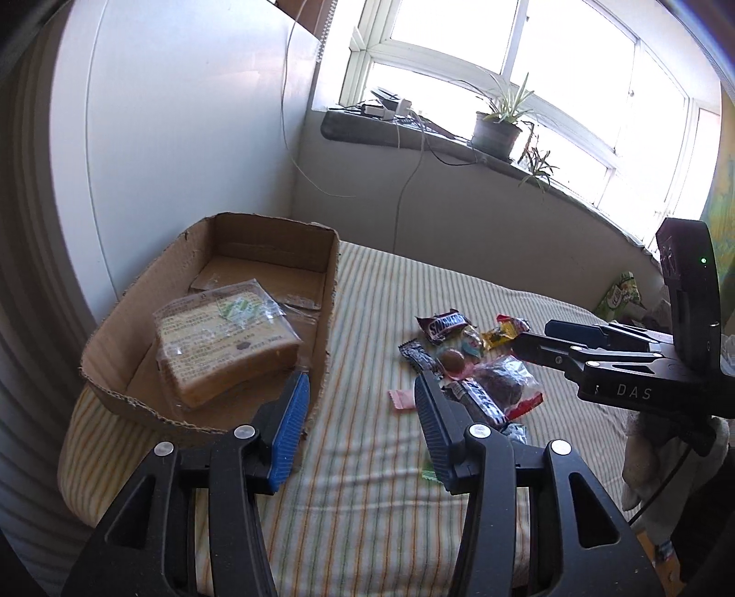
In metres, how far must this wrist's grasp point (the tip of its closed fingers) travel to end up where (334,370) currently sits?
0.119

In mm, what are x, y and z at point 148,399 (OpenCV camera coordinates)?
(-168, 75, 166)

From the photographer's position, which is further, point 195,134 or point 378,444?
point 195,134

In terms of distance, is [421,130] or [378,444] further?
[421,130]

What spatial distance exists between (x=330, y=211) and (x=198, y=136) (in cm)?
51.0

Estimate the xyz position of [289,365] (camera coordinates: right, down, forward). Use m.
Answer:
(-0.061, 0.051, 0.227)

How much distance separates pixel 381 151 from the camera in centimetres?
63.8

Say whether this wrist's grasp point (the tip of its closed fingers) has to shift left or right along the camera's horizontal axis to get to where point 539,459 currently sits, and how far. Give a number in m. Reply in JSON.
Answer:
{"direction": "right", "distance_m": 0.053}

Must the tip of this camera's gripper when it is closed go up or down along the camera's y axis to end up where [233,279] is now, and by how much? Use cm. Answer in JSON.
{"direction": "up", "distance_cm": 6.3}

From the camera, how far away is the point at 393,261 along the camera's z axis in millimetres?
418

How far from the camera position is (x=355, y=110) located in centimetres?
70.2

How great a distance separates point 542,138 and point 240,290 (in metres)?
1.687

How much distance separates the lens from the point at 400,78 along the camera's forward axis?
1061mm

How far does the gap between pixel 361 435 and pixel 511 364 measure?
0.559 feet

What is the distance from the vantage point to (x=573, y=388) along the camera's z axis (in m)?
0.284

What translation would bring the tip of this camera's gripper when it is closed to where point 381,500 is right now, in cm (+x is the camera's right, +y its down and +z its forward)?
(1.4, 10.1, 3.0)

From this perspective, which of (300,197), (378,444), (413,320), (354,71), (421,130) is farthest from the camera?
(354,71)

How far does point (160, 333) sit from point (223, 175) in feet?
0.919

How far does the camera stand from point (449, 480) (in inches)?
2.50

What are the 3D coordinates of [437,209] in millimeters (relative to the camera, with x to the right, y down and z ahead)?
(202, -255, 705)

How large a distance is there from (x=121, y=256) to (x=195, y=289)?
3.80 inches

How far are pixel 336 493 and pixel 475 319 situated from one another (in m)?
0.280

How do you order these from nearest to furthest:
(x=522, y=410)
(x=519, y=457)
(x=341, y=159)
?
1. (x=519, y=457)
2. (x=522, y=410)
3. (x=341, y=159)

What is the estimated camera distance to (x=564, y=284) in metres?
0.790

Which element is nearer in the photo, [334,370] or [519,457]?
[519,457]

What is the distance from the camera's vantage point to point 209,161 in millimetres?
301

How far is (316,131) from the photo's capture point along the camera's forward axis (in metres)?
0.622
